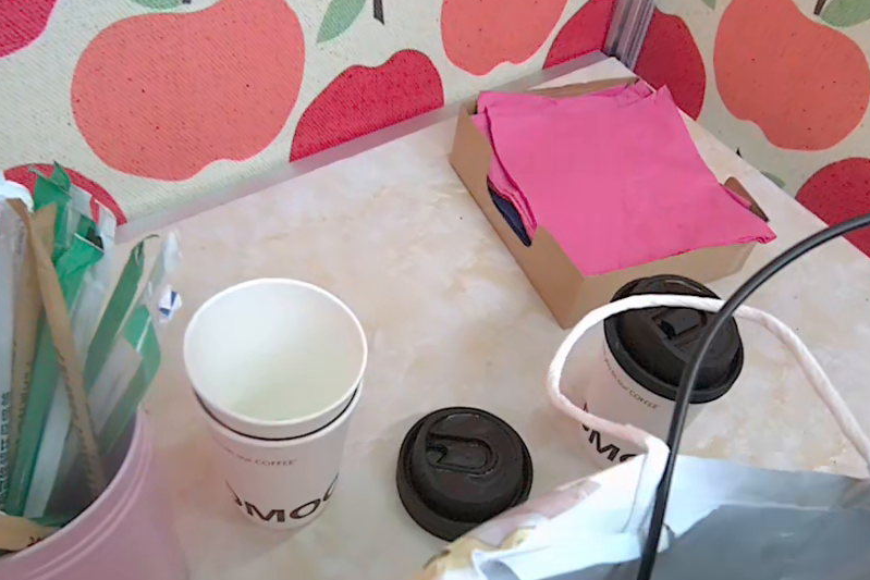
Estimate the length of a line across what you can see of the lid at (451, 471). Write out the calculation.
True size ≈ 8.6 cm
Opposite edges: (401, 499), (518, 434)
Apparent size = √((518 − 401)² + (499 − 434)²) = 134 px
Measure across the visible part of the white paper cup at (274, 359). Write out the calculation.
True size ≈ 8.8 cm
Opposite edges: (184, 359), (366, 359)
Apparent size = 366 − 184 = 182 px
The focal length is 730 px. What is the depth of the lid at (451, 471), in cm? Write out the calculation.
Distance from the camera = focal length × true size ÷ apparent size = 730 × 8.6 ÷ 134 = 46.9 cm
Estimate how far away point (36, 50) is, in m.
0.468
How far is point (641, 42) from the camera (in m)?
0.893
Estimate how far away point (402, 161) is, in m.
0.670
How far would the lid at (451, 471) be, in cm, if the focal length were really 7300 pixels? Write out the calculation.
Distance from the camera = focal length × true size ÷ apparent size = 7300 × 8.6 ÷ 134 = 468.5 cm
